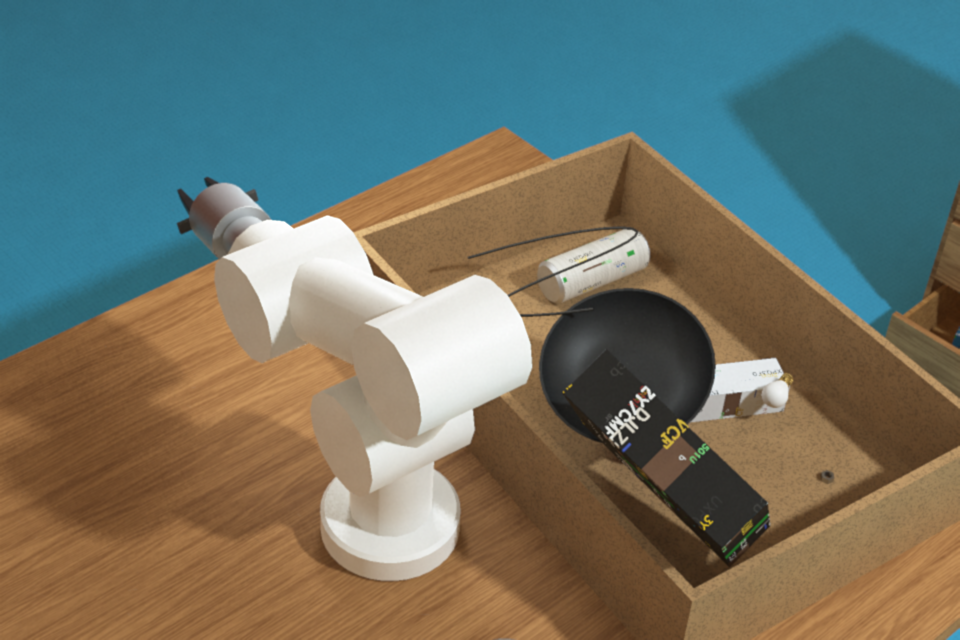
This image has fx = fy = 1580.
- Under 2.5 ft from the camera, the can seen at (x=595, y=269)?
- No.
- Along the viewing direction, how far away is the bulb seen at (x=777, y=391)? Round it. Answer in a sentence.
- Looking through the camera, the bulb seen at (x=777, y=391) is about 6 ft away.
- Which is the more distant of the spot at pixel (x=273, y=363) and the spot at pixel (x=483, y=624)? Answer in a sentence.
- Of the two, the spot at pixel (x=273, y=363) and the spot at pixel (x=483, y=624), the farther is the spot at pixel (x=273, y=363).
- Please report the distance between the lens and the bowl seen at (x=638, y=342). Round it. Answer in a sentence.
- From the lens, the bowl seen at (x=638, y=342) is about 6 ft away.
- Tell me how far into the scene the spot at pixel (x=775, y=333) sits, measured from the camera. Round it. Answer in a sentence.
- The distance from the camera to the spot at pixel (x=775, y=333) is 6 ft.
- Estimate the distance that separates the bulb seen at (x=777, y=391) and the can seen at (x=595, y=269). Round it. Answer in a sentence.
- Between the bulb seen at (x=777, y=391) and the can seen at (x=595, y=269), the distance is 1 ft.
